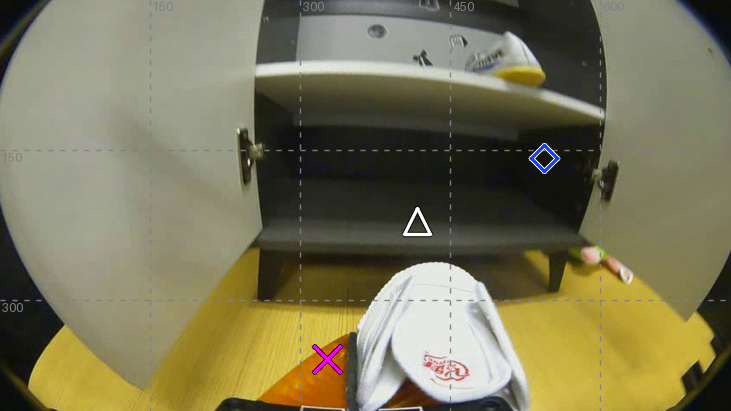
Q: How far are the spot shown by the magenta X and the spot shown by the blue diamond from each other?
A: ~49.0 centimetres
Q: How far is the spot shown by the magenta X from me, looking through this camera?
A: ~10.6 centimetres
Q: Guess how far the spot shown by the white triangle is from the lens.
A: ~35.2 centimetres
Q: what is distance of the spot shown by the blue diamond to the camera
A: ~41.5 centimetres
